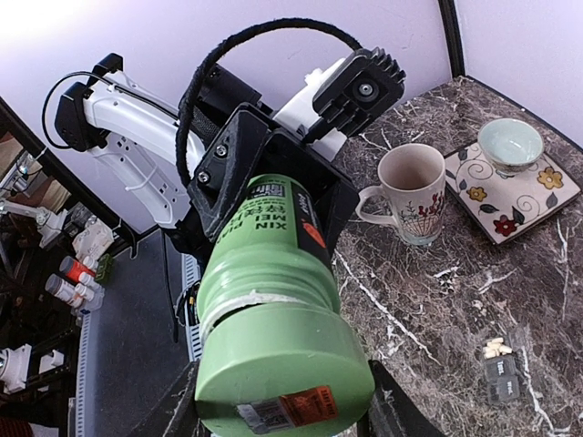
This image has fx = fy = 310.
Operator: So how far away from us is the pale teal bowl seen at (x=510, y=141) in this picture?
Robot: Approximately 43.4cm
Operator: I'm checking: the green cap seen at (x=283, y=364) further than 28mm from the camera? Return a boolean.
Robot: True
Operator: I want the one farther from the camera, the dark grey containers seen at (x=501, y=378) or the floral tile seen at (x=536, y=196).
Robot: The floral tile
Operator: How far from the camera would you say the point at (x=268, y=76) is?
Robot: Approximately 62.6cm
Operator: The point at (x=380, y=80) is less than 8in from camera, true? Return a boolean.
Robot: True
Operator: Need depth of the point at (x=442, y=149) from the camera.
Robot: Approximately 55.5cm
